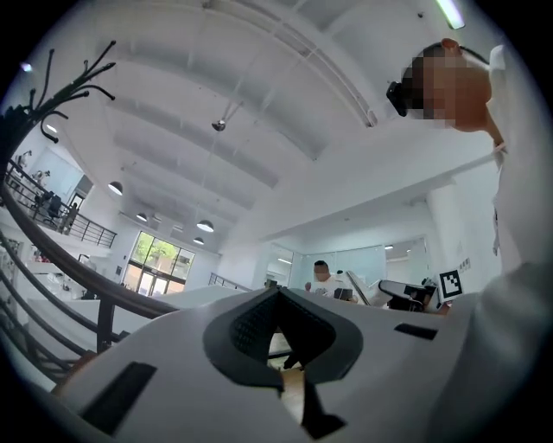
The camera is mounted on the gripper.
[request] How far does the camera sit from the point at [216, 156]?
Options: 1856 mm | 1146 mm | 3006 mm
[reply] 3006 mm
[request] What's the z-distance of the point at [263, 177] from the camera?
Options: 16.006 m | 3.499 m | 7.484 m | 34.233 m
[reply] 3.499 m
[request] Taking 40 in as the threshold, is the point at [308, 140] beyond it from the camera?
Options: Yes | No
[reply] Yes
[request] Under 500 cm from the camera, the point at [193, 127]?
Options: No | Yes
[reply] Yes
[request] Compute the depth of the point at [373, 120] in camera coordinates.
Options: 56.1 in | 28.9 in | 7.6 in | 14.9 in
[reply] 56.1 in
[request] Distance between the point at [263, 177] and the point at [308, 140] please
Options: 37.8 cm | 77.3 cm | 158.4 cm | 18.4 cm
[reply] 158.4 cm
